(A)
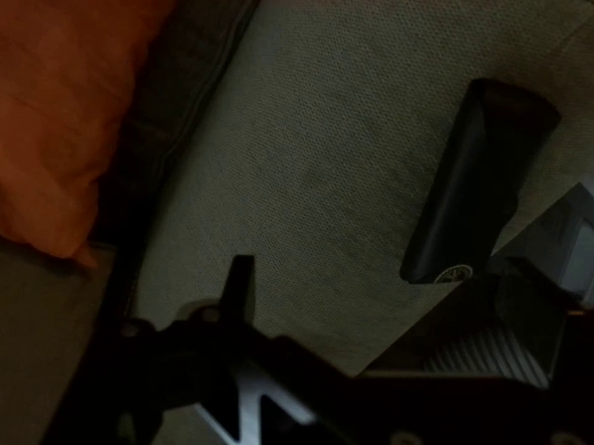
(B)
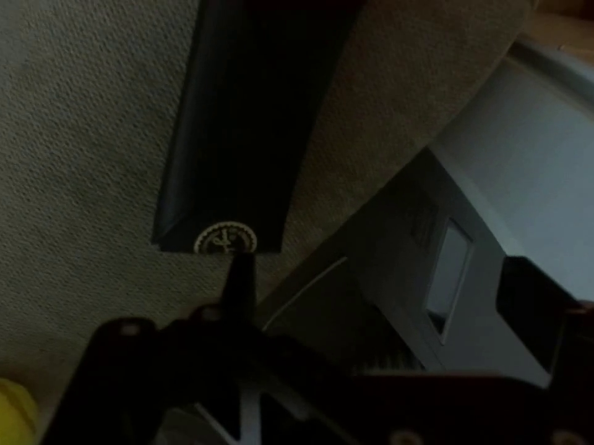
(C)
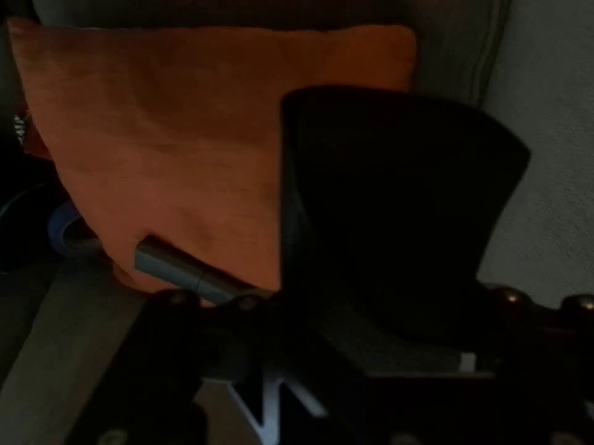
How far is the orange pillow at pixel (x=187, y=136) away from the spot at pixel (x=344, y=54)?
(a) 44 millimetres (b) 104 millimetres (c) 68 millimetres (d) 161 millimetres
(d) 161 millimetres

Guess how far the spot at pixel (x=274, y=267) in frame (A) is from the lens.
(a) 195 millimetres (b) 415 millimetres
(b) 415 millimetres

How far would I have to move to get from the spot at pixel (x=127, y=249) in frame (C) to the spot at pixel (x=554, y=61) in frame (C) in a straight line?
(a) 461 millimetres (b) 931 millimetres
(a) 461 millimetres

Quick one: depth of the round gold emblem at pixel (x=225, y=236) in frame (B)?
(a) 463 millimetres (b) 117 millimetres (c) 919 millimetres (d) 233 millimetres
(d) 233 millimetres

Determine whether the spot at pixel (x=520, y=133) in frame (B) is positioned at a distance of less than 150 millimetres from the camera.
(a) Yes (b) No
(b) No

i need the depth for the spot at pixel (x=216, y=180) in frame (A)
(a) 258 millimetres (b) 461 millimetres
(b) 461 millimetres

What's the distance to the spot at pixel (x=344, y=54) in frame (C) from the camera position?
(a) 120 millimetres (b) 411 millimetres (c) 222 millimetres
(b) 411 millimetres

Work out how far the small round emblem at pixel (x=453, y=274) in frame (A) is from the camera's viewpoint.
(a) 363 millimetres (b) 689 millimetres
(a) 363 millimetres

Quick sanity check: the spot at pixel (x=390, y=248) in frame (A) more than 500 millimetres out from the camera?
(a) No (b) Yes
(a) No

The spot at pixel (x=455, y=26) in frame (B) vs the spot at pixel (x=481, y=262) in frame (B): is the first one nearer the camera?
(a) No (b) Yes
(b) Yes

